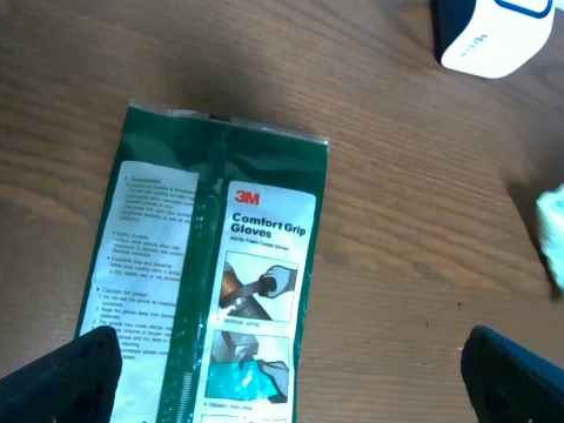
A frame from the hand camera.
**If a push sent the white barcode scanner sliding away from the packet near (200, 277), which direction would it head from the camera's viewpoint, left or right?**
Right

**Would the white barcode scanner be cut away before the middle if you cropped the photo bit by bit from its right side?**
Yes

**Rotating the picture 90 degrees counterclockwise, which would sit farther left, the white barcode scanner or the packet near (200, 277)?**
The white barcode scanner

